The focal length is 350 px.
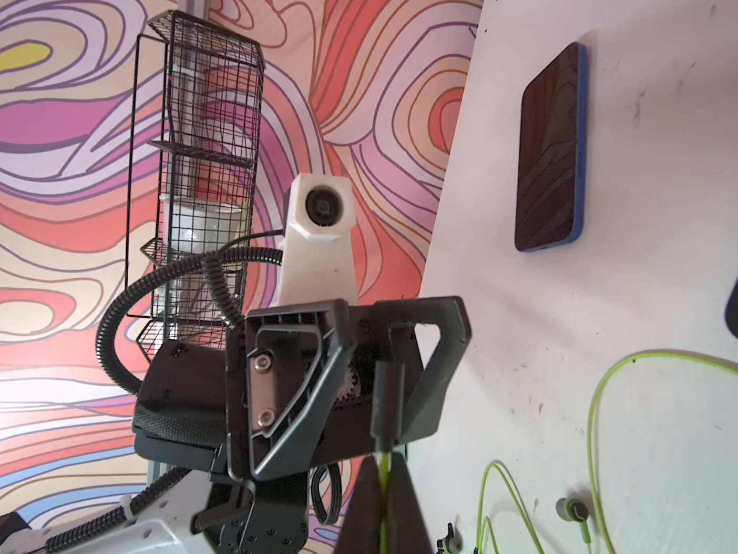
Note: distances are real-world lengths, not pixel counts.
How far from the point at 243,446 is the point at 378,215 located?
0.453 meters

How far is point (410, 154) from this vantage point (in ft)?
1.856

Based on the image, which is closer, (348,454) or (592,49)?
(348,454)

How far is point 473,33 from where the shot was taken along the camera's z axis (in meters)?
0.536

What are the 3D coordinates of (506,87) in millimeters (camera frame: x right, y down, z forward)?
(154, -197, 382)

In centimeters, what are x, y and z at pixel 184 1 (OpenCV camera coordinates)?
(-23.0, -32.3, 45.2)

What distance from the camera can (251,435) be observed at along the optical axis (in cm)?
15.6

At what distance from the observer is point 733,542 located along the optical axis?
0.144 m

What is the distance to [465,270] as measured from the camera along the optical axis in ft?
1.374

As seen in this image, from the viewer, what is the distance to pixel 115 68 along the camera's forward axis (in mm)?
478

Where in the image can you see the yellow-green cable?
[383, 525]

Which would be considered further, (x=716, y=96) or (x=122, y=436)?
(x=122, y=436)

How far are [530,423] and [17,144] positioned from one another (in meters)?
0.676

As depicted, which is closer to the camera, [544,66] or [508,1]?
[544,66]

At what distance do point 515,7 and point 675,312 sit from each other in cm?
36.2

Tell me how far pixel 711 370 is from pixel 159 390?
0.295 m

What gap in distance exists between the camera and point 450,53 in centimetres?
53.8

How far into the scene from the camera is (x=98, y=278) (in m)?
0.539
